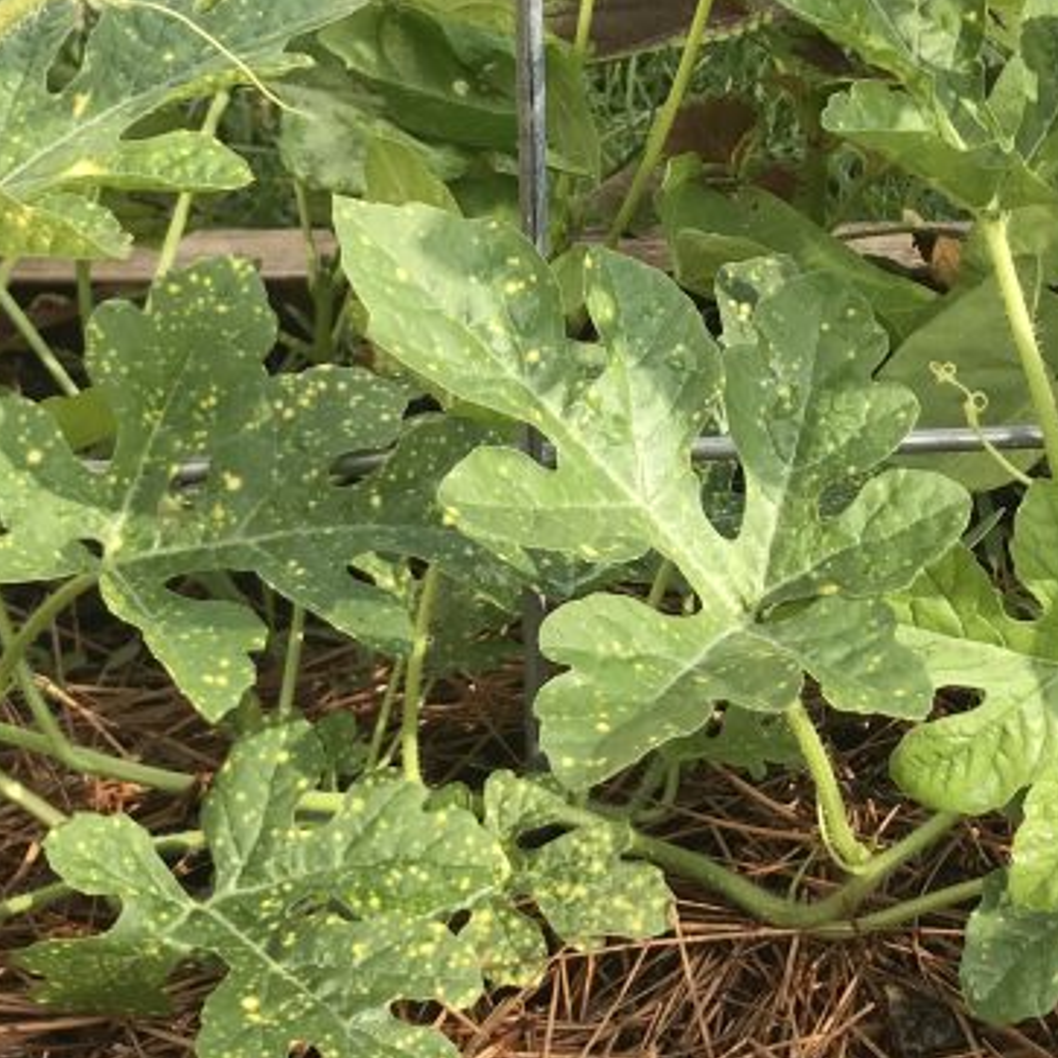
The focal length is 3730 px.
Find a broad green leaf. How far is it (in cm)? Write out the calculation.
Location: (654, 485)
Edge pixels: (351, 205), (925, 706)
Span in pixels = sqrt((925 - 351)^2 + (706 - 205)^2) = 762 px
Real span ≈ 18.8 cm
Distance = focal length * real span / span in pixels = 3730 * 18.8 / 762 = 92.0 cm
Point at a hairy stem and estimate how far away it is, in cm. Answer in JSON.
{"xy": [674, 85], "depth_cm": 109.5}
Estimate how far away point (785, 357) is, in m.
0.932
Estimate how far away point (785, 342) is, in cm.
93.2
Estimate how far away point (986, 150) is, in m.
0.930
